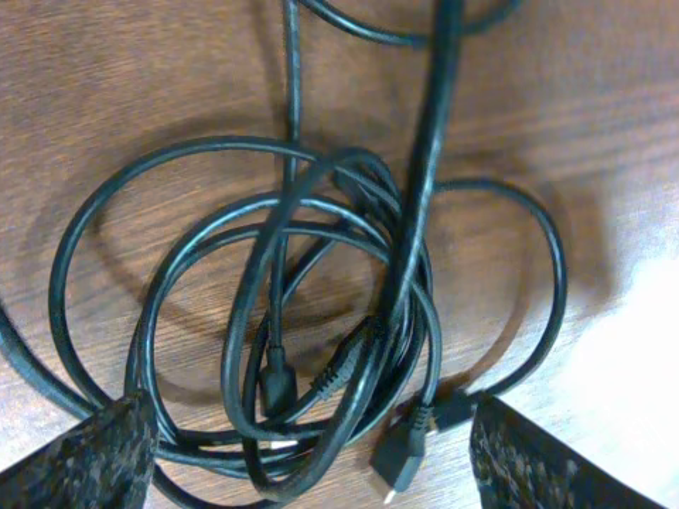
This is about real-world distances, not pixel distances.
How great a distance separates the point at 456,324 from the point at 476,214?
5.4cm

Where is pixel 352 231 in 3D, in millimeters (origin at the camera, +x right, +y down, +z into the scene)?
(6, -10, 201)

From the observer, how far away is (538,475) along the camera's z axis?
74 millimetres

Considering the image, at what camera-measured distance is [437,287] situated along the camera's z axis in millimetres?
222

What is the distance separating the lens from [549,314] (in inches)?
9.15

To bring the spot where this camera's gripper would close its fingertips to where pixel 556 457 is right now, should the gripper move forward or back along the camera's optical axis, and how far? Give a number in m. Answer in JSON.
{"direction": "back", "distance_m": 0.025}

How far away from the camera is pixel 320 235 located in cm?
19.5

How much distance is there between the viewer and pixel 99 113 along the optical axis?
0.182 meters

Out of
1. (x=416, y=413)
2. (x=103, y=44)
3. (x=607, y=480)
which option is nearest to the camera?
(x=607, y=480)

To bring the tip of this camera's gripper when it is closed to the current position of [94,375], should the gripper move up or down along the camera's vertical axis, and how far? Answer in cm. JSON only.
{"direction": "down", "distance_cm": 1.9}

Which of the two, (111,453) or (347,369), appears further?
(347,369)

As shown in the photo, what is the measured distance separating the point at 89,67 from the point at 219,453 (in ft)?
0.559

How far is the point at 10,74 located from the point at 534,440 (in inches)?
8.38

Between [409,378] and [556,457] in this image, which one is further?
[409,378]

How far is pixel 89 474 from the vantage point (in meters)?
0.068

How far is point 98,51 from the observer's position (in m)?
0.178

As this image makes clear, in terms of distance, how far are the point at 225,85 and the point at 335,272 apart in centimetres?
9.3

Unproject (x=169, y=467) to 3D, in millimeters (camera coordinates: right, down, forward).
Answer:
(-79, 99, 209)

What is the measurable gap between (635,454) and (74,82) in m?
0.337

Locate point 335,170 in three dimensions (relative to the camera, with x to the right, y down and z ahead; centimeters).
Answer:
(-0.2, -3.5, 19.0)

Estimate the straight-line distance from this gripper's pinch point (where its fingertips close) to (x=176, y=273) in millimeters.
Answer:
118

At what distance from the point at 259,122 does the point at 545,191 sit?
5.49 inches

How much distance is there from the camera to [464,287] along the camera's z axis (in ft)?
0.736

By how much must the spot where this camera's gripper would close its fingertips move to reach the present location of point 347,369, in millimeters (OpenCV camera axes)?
(8, 18, 112)

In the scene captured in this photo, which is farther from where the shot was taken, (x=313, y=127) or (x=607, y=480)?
(x=313, y=127)

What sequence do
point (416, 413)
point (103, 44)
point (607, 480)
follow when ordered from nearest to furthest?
point (607, 480)
point (103, 44)
point (416, 413)

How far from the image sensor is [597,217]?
0.764 ft
